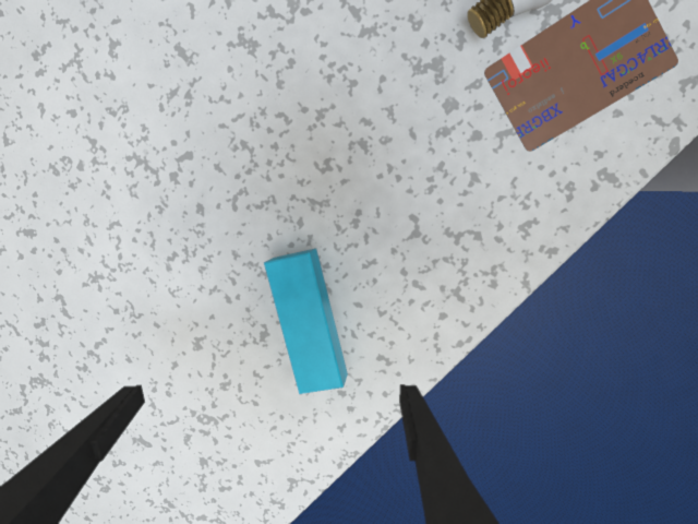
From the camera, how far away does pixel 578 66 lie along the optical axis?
0.21 meters

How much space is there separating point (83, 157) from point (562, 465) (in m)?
1.25

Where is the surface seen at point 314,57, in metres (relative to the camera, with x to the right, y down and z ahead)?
(-0.021, -0.123, 0.233)

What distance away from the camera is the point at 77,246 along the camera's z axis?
0.28 m

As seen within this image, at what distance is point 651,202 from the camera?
902 millimetres

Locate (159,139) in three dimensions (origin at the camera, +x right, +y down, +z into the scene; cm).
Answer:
(-12.5, -8.1, 25.6)

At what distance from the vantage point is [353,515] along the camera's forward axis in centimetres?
116.8

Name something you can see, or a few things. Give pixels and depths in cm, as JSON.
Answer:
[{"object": "card", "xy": [579, 67], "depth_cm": 21.4}, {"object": "block", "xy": [307, 321], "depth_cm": 24.2}]

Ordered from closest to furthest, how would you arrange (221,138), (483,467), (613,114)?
(613,114) → (221,138) → (483,467)

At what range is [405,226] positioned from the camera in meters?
0.24

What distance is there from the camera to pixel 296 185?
9.79 inches

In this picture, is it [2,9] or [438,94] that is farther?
[2,9]

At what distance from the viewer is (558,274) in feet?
3.15

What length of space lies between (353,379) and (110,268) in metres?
0.19

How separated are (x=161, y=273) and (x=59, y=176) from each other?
0.321 feet

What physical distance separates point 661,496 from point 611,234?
71.6 centimetres

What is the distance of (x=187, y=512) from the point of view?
30.8 cm

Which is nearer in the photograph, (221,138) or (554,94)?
(554,94)
